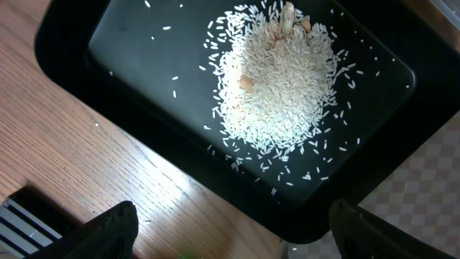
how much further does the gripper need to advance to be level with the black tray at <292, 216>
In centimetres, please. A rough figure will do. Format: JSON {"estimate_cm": 10}
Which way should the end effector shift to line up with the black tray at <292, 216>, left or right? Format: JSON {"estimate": "right"}
